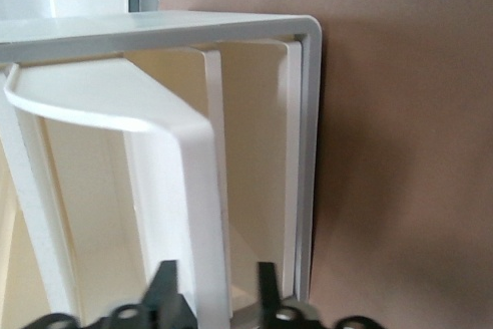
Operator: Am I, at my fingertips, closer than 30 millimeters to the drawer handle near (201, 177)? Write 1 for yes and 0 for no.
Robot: 0
